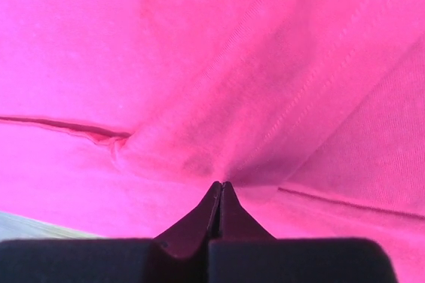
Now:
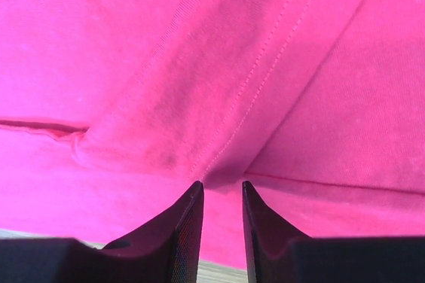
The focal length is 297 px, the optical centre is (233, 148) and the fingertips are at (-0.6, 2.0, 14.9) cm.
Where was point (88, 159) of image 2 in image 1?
[127, 166]
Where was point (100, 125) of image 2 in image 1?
[143, 135]
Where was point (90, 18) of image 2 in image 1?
[141, 32]
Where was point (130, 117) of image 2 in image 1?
[174, 130]
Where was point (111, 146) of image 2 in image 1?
[151, 155]
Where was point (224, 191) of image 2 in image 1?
[257, 204]
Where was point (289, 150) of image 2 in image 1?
[326, 172]
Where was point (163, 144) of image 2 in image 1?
[201, 157]
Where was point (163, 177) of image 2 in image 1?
[197, 187]
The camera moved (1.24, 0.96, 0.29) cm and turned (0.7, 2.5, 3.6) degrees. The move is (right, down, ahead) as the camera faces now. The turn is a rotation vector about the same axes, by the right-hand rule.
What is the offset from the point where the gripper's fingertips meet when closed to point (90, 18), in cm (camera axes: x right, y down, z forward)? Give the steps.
Same point in image 1: (141, 32)
Lens distortion: small
Corrected for the turn = (141, 32) rotated by (-0.7, -2.5, -3.6) degrees = (120, 41)
Parallax in x = 120 - 90 = 30 px
Pixels from centre = 120 - 233 = -113 px
Depth = (focal length * move right - pixels from centre * move ahead) / parallax = (297 * 1.24 - (-113) * 0.29) / 30 = (368.28 - (-32.77)) / 30 = 401.05 / 30 = 13.4 cm
Right of the camera = (x - centre x) * depth / focal length = (90 - 233) * 13.4 / 297 = -6.5 cm
Down from the camera = (y - centre y) * depth / focal length = (18 - 148) * 13.4 / 297 = -5.9 cm
Offset = (right, down, depth) - fingertips = (-6.5, -5.9, 13.4) - (-0.6, 2.0, 14.9) = (-5.9, -7.9, -1.5) cm
Between the fingers? no
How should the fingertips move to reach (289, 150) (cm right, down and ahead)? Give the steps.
Same point in image 1: (326, 172)
Lens distortion: small
Corrected for the turn = (326, 172) rotated by (-0.7, -2.5, -3.6) degrees = (313, 170)
Parallax in x = 313 - 289 = 24 px
Pixels from centre = 313 - 233 = 80 px
Depth = (focal length * move right - pixels from centre * move ahead) / parallax = (297 * 1.24 - 80 * 0.29) / 24 = (368.28 - 23.2) / 24 = 345.08 / 24 = 14.4 cm
Right of the camera = (x - centre x) * depth / focal length = (289 - 233) * 14.4 / 297 = 2.7 cm
Down from the camera = (y - centre y) * depth / focal length = (150 - 148) * 14.4 / 297 = 0.1 cm
Offset = (right, down, depth) - fingertips = (2.7, 0.1, 14.4) - (-0.6, 2.0, 14.9) = (3.3, -1.9, -0.5) cm
Between the fingers? maybe
